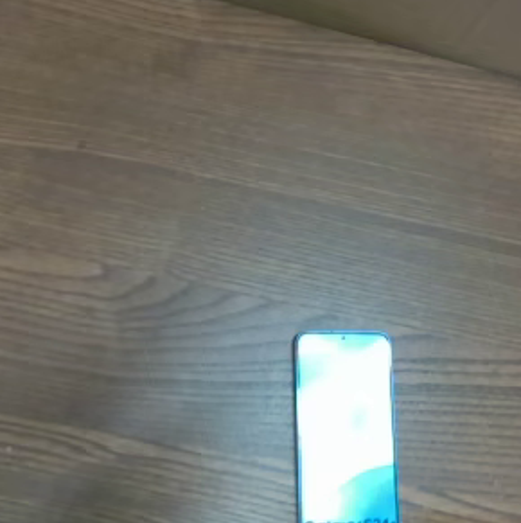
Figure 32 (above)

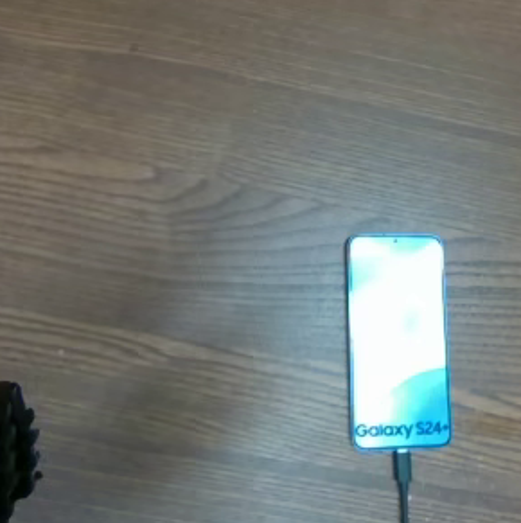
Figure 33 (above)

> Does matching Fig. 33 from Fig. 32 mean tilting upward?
No
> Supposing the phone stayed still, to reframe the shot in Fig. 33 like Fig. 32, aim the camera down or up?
Up
